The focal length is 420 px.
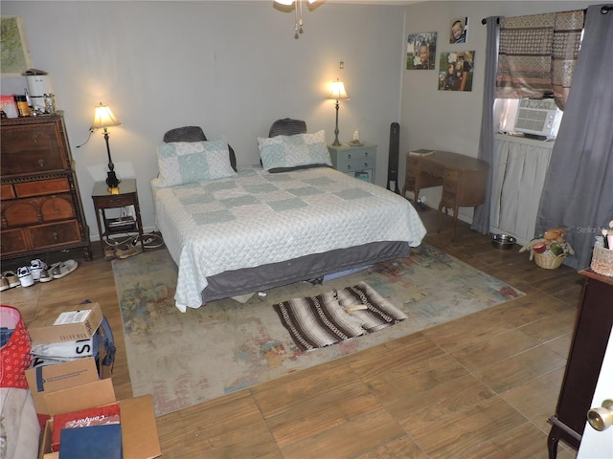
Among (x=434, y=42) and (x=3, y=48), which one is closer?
(x=3, y=48)

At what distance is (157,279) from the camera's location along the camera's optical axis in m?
3.56

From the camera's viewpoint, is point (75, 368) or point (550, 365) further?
point (550, 365)

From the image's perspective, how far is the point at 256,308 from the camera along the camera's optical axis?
10.2 ft

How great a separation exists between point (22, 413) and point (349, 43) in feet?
15.3

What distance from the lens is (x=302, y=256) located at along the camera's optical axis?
314 centimetres

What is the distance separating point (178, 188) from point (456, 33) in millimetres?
3244

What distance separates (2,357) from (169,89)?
3.17 m

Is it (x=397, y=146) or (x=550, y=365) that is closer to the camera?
(x=550, y=365)

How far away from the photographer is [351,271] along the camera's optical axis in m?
3.54

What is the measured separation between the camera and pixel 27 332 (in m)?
2.10

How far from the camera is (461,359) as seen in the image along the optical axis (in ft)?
8.33

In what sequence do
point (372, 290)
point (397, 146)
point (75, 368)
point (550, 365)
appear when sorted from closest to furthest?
1. point (75, 368)
2. point (550, 365)
3. point (372, 290)
4. point (397, 146)

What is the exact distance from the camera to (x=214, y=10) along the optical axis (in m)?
4.24

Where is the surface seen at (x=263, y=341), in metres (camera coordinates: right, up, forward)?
(-0.28, -0.74, 2.74)

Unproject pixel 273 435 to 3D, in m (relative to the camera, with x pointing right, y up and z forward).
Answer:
(-0.16, -1.01, 2.04)

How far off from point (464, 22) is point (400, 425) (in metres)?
3.93

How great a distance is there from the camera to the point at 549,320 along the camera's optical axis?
2.88 m

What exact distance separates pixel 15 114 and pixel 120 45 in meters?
1.18

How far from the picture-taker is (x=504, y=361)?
250 centimetres

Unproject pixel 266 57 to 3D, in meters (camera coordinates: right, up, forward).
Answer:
(-0.44, 1.89, 4.59)

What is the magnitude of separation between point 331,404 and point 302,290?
1.23 metres

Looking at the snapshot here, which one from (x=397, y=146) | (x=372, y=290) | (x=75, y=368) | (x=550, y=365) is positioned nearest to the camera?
(x=75, y=368)
